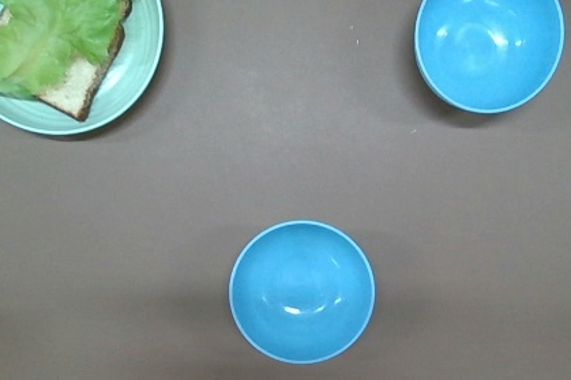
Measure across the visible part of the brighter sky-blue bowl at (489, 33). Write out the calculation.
Physical span ≈ 13.4 cm
Edges: (413, 34), (564, 34)
Span in the image = 564 - 413 = 151 px
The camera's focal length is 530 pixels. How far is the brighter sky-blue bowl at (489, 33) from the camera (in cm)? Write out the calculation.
Depth = focal length × physical span / span in the image = 530 × 13.4 / 151 = 47.0 cm
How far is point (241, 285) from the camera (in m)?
0.51
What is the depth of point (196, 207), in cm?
52.3
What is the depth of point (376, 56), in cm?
50.7
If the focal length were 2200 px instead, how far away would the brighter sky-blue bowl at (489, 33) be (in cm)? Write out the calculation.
Depth = focal length × physical span / span in the image = 2200 × 13.4 / 151 = 195.2 cm
